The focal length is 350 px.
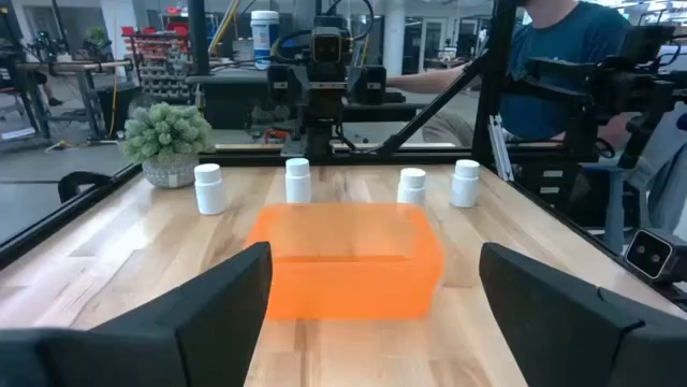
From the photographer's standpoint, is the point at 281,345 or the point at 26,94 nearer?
the point at 281,345

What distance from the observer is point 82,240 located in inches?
19.05

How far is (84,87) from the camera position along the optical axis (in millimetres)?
3351

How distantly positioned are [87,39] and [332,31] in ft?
13.32

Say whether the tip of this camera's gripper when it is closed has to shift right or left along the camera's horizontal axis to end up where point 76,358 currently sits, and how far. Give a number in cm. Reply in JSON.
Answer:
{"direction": "left", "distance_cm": 4.0}

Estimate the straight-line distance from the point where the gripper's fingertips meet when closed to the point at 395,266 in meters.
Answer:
0.22

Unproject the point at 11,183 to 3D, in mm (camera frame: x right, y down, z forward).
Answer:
(-2474, -98, 2540)

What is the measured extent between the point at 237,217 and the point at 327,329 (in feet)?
0.92

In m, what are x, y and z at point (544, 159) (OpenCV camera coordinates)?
(0.442, -0.082, 0.771)

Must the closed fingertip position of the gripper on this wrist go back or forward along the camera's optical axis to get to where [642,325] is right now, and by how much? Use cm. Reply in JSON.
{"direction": "back", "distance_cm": 5.1}

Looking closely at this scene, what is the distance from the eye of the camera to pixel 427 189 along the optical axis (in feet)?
2.15

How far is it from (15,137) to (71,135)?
412mm

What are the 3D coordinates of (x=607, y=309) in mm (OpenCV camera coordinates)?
(49, 21, 64)

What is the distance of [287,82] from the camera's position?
1.883 ft

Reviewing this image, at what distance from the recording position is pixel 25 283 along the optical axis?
397 mm

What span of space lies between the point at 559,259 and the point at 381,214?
0.799ft

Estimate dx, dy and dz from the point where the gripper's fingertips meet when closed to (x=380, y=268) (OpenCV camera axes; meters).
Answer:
(0.021, 0.047, 0.212)

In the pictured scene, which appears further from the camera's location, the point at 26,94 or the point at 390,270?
the point at 26,94

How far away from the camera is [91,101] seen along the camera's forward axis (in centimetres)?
336.9

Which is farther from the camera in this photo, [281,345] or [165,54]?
[165,54]

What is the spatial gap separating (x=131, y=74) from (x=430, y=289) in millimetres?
3879

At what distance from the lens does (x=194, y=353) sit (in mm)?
62

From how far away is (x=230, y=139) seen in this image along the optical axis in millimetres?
881

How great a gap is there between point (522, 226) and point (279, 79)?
0.45 metres

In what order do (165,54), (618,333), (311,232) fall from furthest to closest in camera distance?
1. (165,54)
2. (311,232)
3. (618,333)

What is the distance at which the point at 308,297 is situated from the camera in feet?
1.10

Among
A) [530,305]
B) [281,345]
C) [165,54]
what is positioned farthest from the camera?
[165,54]
